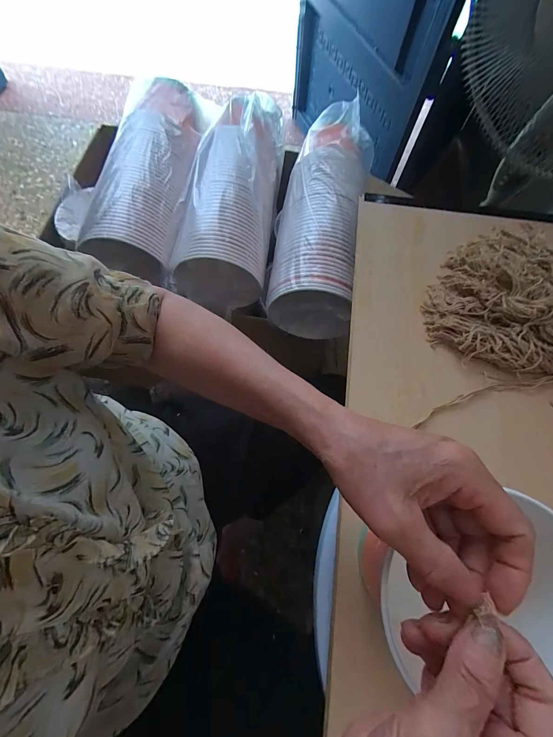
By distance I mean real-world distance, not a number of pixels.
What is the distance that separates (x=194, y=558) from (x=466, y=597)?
272mm

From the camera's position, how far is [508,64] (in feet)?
1.892

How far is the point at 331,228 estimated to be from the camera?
544mm

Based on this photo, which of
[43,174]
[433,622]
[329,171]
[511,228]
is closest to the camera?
[433,622]

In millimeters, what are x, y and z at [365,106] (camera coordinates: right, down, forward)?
(333, -983, 1170)

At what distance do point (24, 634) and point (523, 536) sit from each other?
0.293 m

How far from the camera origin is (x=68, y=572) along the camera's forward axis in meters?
0.212

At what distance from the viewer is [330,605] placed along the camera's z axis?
13.44 inches

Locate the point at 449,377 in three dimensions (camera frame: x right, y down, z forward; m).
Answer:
(0.228, 0.011, 0.411)

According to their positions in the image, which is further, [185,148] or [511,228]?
[185,148]

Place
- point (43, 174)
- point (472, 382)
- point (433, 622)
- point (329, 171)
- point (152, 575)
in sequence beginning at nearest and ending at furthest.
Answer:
point (433, 622) → point (152, 575) → point (472, 382) → point (329, 171) → point (43, 174)

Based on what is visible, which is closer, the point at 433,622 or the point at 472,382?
the point at 433,622

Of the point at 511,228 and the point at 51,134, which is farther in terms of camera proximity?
the point at 51,134

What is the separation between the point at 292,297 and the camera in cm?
52.6

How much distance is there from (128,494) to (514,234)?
25.17 inches

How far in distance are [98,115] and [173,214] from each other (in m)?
1.561

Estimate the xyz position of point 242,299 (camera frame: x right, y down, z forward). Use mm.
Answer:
(-67, -136, 617)

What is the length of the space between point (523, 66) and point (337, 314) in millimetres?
579

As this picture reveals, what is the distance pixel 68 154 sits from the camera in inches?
58.56

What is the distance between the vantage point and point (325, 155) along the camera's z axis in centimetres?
62.3

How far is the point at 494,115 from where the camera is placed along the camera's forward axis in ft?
2.250

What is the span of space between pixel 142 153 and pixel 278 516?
3.182 ft

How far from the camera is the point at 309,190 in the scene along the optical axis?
595 millimetres
